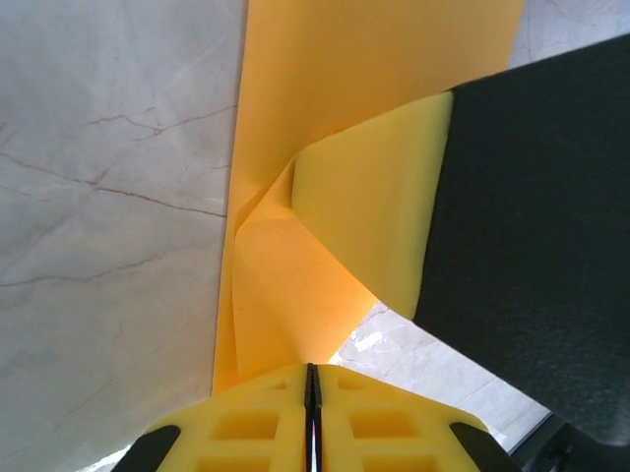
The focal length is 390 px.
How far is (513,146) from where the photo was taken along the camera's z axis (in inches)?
1.89

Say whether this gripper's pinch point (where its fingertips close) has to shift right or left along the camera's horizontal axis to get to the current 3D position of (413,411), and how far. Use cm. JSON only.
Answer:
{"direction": "right", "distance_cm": 1.7}

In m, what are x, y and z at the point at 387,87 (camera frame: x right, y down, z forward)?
(0.020, -0.038, 0.098)

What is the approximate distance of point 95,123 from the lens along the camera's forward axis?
0.063 m

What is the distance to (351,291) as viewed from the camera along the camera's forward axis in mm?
113

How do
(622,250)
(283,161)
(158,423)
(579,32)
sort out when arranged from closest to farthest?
(622,250) < (158,423) < (283,161) < (579,32)

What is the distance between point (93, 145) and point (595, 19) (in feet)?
0.617

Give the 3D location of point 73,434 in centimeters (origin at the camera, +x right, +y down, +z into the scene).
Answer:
(-4.8, 4.0, 7.7)

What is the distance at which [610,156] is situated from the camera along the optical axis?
0.042 meters

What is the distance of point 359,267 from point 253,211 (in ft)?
0.099

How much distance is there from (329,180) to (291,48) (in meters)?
0.029

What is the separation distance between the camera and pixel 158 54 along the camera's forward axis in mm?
65

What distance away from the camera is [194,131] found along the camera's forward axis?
0.238 feet

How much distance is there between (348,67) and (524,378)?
7.2 cm

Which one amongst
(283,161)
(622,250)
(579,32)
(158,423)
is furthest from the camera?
(579,32)

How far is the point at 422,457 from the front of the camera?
5.7cm

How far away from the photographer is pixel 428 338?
153 mm

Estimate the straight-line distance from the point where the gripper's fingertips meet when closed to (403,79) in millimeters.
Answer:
80

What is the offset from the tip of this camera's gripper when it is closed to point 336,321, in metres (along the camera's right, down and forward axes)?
(0.007, -0.011, 0.021)

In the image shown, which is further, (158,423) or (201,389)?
(201,389)

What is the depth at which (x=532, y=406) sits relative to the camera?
0.915ft

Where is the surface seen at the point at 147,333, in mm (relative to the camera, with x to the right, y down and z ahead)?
(-34, 20, 80)

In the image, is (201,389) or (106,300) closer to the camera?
(106,300)

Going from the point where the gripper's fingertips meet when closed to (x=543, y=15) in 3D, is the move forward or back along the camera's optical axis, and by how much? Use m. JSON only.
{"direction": "forward", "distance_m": 0.037}

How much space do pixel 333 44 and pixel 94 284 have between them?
69mm

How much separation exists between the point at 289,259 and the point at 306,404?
3.5 cm
